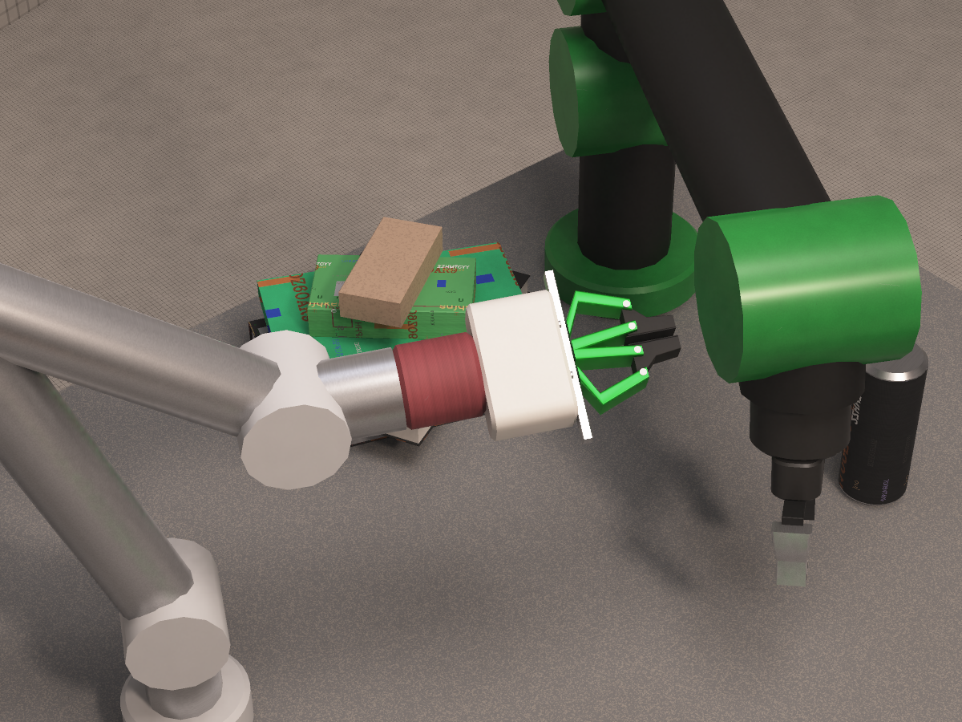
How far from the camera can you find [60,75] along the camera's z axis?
147.52 inches

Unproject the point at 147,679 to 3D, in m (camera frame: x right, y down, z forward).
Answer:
(-0.216, 0.207, 1.251)

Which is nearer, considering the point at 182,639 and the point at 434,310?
the point at 182,639

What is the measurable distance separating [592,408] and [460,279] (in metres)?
0.153

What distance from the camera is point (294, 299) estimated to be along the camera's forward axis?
1.600 meters

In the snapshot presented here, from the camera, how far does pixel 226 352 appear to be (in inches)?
45.32

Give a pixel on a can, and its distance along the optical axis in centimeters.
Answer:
(884, 430), 144.6 centimeters

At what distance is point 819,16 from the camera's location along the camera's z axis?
3892 millimetres

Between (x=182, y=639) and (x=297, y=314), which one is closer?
(x=182, y=639)

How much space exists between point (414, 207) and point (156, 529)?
7.229 ft

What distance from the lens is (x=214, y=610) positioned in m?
1.246

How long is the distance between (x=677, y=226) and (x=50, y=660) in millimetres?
683

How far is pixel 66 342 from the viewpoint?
1.089 meters

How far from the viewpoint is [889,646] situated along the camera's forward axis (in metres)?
1.388

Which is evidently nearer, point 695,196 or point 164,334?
point 164,334

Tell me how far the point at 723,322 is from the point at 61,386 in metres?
1.970

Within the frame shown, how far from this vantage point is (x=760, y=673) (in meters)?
1.370

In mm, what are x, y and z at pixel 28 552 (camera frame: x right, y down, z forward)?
(-345, 146, 1472)
